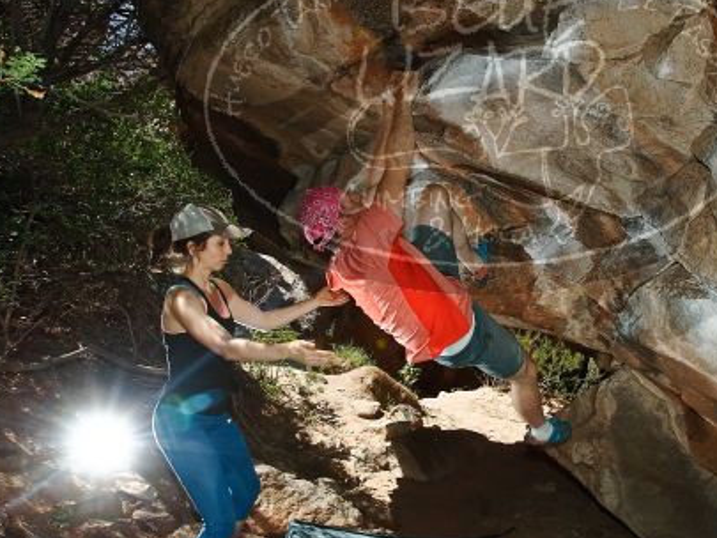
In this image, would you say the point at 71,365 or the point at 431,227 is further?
the point at 71,365

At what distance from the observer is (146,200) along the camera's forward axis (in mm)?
6575

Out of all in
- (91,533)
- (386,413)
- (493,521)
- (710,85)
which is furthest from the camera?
(386,413)

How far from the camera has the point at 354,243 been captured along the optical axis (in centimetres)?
423

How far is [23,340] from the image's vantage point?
6935 mm

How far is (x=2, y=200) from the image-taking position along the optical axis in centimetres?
641

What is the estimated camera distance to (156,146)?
6.37 metres

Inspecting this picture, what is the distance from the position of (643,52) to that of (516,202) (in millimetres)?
1781

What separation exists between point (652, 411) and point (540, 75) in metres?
3.04

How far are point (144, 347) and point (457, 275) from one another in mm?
3330

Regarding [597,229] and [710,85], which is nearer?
[710,85]

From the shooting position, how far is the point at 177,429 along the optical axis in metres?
4.30

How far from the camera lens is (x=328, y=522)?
19.1 ft

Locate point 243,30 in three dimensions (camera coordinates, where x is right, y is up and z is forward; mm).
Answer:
(-809, 1753, 5667)

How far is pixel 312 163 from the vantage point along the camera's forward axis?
267 inches

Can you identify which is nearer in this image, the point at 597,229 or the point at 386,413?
the point at 597,229

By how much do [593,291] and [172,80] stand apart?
3.86m

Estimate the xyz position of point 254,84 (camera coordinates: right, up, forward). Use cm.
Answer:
(-78, 145, 602)

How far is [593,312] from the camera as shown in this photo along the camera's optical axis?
5728mm

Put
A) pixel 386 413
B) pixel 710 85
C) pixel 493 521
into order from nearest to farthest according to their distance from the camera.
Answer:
1. pixel 710 85
2. pixel 493 521
3. pixel 386 413

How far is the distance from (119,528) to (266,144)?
3.31 metres

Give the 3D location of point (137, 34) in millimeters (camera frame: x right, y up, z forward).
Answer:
(-1898, 2071, 6971)

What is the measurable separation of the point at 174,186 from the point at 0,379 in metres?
2.04
